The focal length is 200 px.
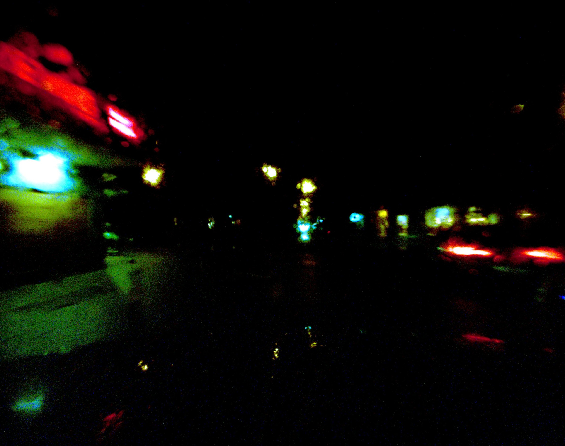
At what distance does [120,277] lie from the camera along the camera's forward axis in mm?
6340

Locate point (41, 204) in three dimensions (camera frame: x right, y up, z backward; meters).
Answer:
(-6.44, 0.55, -5.28)

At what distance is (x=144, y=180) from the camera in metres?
45.7

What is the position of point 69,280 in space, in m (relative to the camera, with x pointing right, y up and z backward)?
(-6.29, -1.63, -5.83)

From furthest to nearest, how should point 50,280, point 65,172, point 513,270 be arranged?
point 65,172
point 50,280
point 513,270

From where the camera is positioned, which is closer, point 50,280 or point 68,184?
point 50,280

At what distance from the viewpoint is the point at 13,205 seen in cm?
475

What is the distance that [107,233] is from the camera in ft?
22.3

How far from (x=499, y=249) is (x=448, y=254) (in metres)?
1.20

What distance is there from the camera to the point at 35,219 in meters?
5.15

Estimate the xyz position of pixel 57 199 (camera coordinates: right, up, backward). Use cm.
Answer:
(-639, 73, -562)

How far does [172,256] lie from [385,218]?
2123cm

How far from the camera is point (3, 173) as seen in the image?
4.60m

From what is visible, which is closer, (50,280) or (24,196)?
(24,196)

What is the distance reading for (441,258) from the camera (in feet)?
18.6

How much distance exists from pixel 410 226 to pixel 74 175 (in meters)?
23.6

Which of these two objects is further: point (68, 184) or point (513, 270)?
point (68, 184)

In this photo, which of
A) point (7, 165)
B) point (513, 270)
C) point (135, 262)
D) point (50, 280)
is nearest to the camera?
point (513, 270)

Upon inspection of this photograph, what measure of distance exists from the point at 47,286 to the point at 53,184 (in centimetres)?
278

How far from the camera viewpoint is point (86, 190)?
634 cm

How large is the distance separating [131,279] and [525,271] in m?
9.86

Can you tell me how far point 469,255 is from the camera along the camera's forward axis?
455 cm

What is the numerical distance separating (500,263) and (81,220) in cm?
1110
